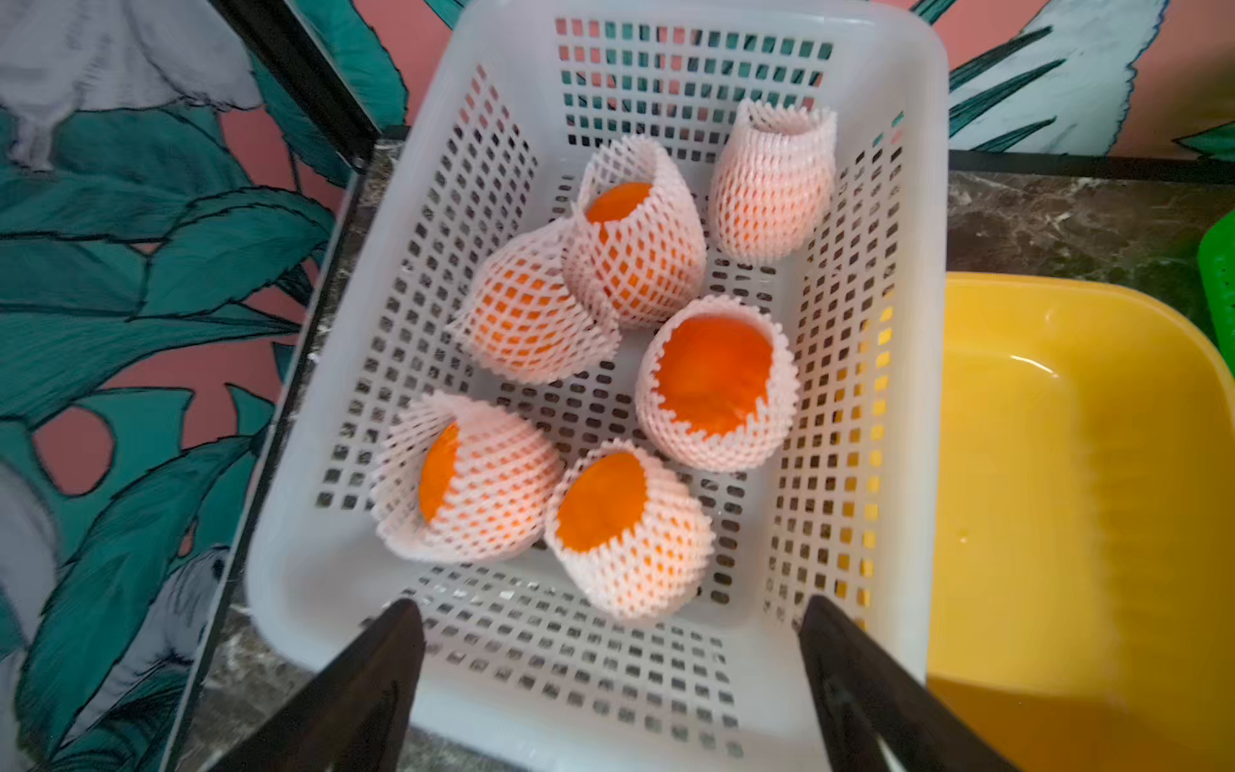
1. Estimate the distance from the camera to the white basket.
It's 17.3 cm away.
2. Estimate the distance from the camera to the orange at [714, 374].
It's 19.7 cm away.
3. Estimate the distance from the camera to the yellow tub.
It's 23.1 cm away.
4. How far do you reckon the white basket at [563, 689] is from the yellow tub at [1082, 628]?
Somewhere around 27.8 cm.
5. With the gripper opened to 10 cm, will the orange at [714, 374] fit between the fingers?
Yes.
